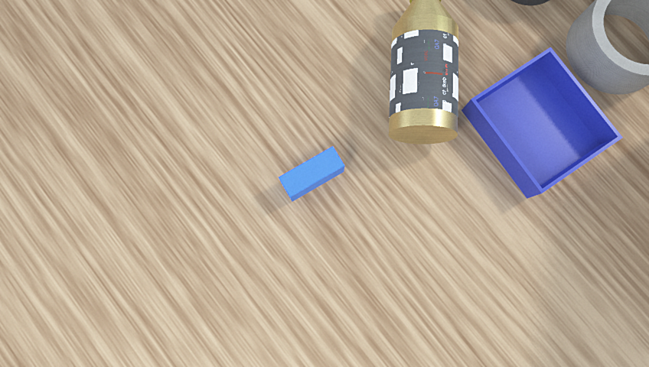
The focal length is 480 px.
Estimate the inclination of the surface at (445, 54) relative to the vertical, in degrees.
about 65°

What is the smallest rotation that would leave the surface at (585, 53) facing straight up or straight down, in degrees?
about 90°

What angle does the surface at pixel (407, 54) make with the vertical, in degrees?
about 50°

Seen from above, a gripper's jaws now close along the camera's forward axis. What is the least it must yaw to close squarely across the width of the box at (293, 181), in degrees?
about 31°

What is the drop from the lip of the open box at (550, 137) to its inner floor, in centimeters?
about 3 cm

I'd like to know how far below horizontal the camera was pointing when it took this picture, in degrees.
about 80°

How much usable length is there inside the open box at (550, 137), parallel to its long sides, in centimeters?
about 10 cm

